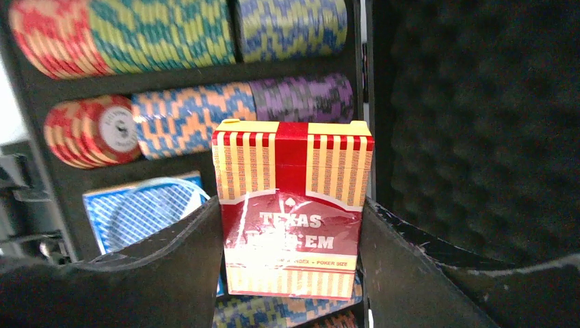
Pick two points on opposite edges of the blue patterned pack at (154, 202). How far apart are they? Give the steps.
Actual size: about 6.6 cm
Edges: (91, 225), (201, 186)
Apparent size = sqrt((201 - 91)^2 + (225 - 186)^2) = 117 px
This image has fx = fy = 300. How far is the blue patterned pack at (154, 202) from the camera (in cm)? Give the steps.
Depth = focal length * actual size / apparent size = 300 * 6.6 / 117 = 16.9 cm
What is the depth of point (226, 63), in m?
0.179
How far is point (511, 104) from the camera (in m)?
0.159
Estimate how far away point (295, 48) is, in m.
0.183
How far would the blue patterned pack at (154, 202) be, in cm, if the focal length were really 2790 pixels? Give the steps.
Depth = focal length * actual size / apparent size = 2790 * 6.6 / 117 = 157.4 cm
